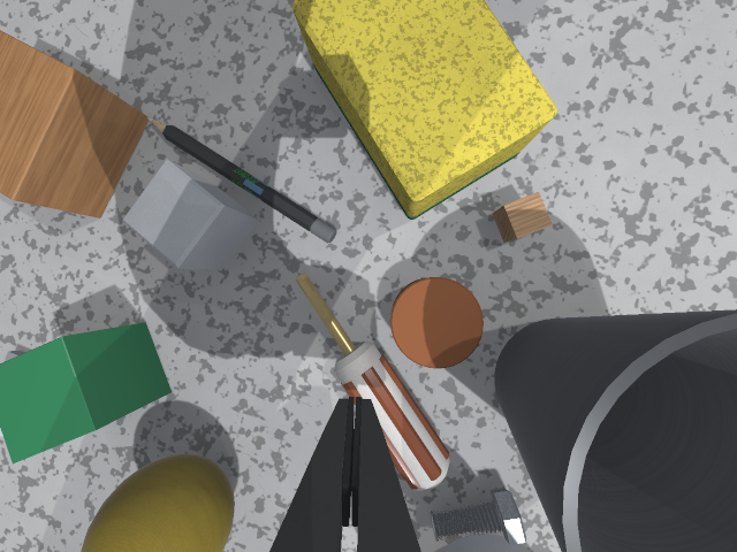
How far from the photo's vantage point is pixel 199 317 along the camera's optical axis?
16.3 cm

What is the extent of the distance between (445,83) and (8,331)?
27.5 cm

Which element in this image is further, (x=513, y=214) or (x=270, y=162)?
(x=270, y=162)

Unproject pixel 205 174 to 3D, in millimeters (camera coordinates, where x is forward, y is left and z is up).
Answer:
(164, 92, 57)

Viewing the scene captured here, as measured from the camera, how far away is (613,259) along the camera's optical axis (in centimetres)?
14.3

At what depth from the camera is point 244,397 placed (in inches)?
6.30

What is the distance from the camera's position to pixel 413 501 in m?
0.15

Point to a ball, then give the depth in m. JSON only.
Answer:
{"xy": [166, 510], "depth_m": 0.117}

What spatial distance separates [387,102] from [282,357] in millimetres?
132

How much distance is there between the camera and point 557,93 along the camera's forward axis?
0.15 m

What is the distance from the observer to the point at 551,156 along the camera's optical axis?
0.15 m

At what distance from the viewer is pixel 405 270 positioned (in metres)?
0.15

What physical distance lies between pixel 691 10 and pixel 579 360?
0.19m

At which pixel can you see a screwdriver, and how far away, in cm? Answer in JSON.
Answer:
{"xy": [388, 400], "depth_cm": 12.9}

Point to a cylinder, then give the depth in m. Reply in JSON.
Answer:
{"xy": [437, 322], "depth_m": 0.130}

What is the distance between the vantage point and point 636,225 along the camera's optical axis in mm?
142

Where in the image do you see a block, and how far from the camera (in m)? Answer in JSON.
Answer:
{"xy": [522, 217], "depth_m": 0.132}

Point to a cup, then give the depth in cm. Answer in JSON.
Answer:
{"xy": [646, 438], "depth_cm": 12.4}

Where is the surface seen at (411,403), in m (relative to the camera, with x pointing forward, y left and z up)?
(0.135, -0.020, -0.059)

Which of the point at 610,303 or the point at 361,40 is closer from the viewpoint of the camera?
the point at 361,40

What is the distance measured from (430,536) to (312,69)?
0.834 ft

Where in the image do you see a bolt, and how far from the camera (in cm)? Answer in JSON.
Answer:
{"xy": [483, 519], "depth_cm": 13.4}

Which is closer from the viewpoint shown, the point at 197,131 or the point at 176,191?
the point at 176,191
